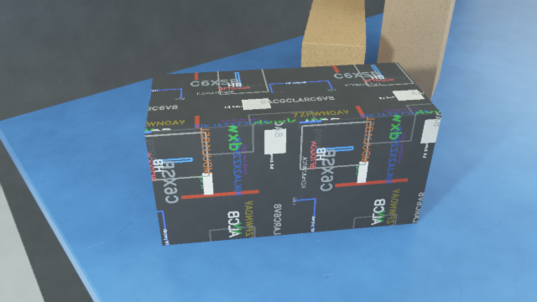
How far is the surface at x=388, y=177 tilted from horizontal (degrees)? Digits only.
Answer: 90
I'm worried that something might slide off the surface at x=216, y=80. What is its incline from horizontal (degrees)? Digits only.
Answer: 0
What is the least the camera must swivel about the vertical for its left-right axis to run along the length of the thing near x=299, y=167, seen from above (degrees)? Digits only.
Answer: 7
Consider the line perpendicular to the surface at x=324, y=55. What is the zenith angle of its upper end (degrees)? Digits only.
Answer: 90
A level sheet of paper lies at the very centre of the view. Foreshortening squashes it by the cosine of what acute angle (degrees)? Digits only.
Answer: 56
